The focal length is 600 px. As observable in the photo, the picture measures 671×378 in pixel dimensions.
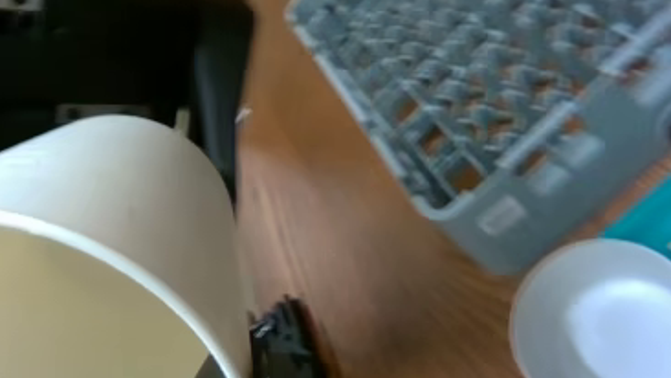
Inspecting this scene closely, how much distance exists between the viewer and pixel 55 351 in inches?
5.04

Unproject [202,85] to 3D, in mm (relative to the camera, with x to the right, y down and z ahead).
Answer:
(-41, -32, 178)

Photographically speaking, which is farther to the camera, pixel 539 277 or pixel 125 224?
pixel 539 277

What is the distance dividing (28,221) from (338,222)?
25.74 inches

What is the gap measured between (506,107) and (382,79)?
183mm

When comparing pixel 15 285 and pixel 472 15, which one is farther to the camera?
pixel 472 15

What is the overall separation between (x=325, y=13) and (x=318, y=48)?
0.10m

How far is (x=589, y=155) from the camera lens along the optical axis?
0.48m

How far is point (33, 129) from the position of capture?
0.19 metres

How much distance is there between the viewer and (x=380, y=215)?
2.234 ft

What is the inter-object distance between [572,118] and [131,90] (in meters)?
0.35

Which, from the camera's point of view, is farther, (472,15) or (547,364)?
(472,15)

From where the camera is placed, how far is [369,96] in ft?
2.45

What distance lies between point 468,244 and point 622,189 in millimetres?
127

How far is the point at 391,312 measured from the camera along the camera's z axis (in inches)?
23.98

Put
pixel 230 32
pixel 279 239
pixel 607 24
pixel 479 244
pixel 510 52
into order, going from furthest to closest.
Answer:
1. pixel 279 239
2. pixel 510 52
3. pixel 607 24
4. pixel 479 244
5. pixel 230 32

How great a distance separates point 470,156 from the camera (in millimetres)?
609

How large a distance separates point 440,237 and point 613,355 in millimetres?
195

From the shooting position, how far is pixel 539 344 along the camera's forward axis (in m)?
0.47

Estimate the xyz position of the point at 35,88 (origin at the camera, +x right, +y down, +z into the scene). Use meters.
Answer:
(-0.101, -0.034, 0.188)

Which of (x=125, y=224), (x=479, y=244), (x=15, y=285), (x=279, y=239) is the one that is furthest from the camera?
(x=279, y=239)

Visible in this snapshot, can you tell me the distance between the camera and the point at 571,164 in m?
0.48

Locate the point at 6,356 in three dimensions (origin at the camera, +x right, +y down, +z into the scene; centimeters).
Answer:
(-7.0, 3.6, 12.0)
